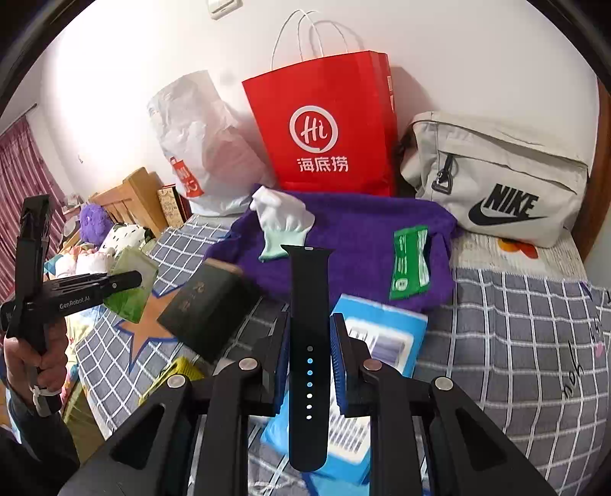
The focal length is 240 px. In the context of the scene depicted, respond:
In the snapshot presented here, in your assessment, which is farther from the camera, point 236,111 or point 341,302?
point 236,111

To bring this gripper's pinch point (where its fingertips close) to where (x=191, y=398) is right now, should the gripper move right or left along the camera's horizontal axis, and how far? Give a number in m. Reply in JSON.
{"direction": "left", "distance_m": 0.040}

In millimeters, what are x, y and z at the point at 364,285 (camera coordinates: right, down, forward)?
(69, 34, 295)

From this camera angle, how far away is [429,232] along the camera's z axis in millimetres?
305

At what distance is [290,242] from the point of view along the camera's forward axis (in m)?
0.377

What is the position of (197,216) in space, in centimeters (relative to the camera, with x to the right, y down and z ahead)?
(-29.3, -11.0, 55.2)

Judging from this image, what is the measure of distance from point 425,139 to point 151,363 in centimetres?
53.7

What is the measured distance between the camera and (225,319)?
27.3 cm

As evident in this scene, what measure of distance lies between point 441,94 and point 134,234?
4.731 ft

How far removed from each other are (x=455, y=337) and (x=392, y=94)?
386mm

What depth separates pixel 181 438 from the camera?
0.044 meters

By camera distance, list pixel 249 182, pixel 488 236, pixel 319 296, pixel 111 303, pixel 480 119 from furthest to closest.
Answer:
1. pixel 249 182
2. pixel 488 236
3. pixel 480 119
4. pixel 111 303
5. pixel 319 296

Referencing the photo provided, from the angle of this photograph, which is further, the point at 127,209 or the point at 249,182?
the point at 127,209

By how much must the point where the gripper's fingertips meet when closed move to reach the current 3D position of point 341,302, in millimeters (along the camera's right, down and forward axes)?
(28, 5, 93)

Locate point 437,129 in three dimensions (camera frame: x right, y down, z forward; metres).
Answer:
(0.184, -0.189, 0.268)

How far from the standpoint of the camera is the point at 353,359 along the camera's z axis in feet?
0.259

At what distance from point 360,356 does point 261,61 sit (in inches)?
21.82

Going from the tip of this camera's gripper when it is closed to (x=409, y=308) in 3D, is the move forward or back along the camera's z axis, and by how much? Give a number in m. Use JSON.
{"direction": "forward", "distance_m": 0.108}

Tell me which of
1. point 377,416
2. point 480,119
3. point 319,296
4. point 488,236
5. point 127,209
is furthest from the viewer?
point 127,209

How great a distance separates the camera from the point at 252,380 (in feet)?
0.230

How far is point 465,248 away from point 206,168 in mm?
465

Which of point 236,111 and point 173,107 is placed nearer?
point 173,107

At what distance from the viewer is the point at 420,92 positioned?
309mm

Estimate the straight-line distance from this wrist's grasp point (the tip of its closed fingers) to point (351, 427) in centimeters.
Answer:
9.3

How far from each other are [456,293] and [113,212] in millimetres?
1897

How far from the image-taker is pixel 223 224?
0.489 meters

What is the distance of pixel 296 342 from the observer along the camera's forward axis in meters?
0.103
